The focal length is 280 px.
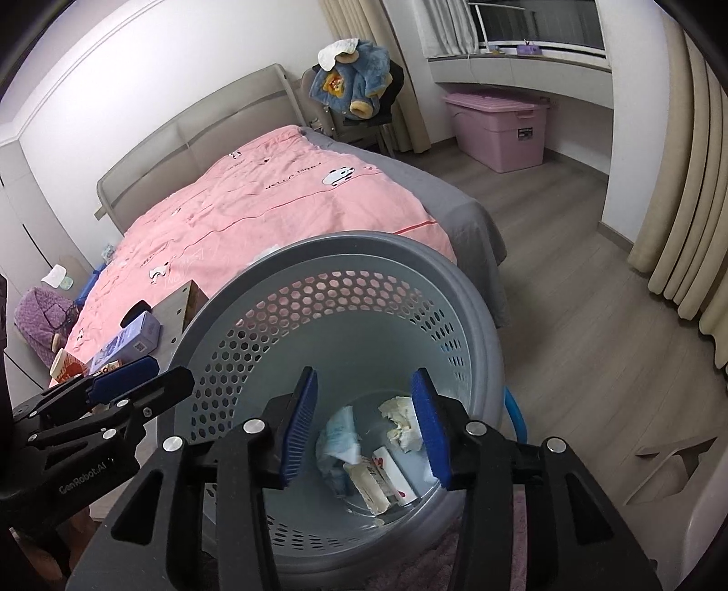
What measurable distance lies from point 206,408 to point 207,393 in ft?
0.052

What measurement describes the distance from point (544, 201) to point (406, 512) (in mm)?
1508

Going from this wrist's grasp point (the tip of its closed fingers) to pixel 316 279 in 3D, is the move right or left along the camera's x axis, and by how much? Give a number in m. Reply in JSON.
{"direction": "left", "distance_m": 0.048}

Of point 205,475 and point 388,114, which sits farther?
point 388,114

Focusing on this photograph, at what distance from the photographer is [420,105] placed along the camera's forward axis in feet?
5.485

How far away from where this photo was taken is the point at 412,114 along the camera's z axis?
1.645 m

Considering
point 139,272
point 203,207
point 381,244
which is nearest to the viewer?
point 381,244

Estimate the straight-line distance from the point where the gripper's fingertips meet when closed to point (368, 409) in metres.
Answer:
0.275

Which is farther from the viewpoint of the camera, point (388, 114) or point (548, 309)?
point (388, 114)

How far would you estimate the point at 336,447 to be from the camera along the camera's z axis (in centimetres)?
33.5

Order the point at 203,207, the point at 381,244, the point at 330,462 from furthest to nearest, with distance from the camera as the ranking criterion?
1. the point at 203,207
2. the point at 330,462
3. the point at 381,244

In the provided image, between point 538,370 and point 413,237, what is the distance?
577 mm

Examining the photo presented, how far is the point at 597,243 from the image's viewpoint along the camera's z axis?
35.23 inches

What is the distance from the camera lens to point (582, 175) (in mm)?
1243

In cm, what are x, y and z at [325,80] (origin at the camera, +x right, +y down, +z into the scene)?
(-20.3, -116.2, 109.3)

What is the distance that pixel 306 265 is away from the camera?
26.1cm

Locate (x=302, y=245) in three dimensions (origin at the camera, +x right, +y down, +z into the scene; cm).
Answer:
(-5.7, -5.4, 24.9)

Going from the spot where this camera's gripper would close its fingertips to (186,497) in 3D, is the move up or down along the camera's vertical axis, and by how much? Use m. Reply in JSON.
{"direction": "down", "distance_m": 0.017}

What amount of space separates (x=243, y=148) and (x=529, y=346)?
2.110 metres

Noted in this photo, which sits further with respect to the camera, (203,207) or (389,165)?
(203,207)

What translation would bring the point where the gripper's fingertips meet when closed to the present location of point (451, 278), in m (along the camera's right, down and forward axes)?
(0.051, -0.052, 0.034)

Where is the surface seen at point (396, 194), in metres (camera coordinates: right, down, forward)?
(0.063, -0.219, 0.525)

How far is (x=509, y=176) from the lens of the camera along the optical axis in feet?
4.649

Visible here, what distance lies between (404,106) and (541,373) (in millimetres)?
1844

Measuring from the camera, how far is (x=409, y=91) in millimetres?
1513

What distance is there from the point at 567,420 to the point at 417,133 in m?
1.992

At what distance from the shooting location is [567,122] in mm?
1134
